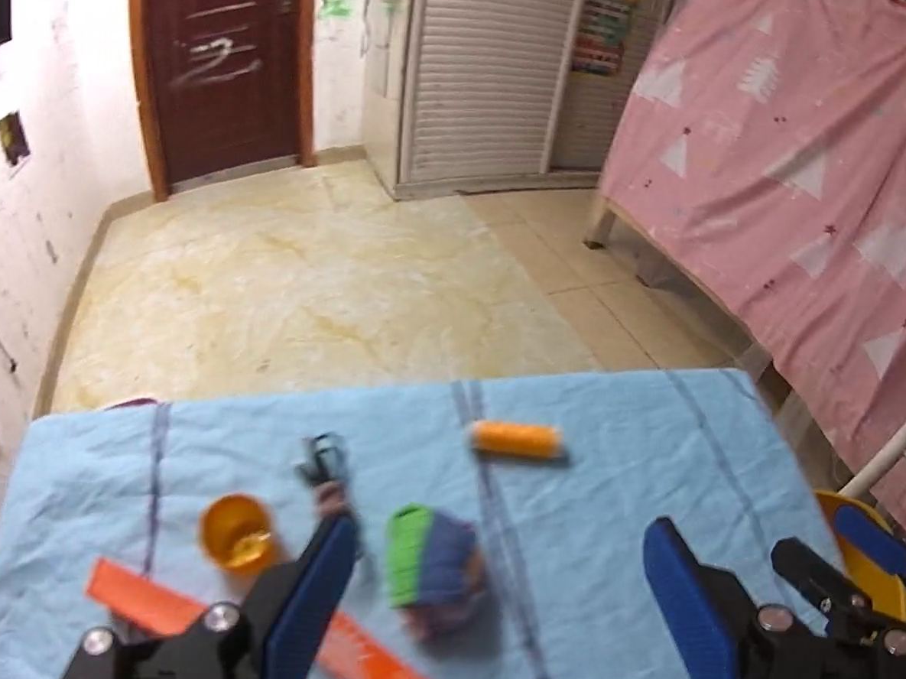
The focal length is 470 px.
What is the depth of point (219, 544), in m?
0.203
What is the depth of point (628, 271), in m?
1.845
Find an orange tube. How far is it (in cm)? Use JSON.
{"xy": [518, 441], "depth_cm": 27.3}
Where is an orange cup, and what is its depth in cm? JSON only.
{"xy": [235, 535], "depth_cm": 21.5}
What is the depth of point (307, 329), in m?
1.374
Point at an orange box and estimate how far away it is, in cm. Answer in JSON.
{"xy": [369, 665], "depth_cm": 17.2}
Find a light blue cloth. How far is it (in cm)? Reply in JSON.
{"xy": [606, 462], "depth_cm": 28.7}
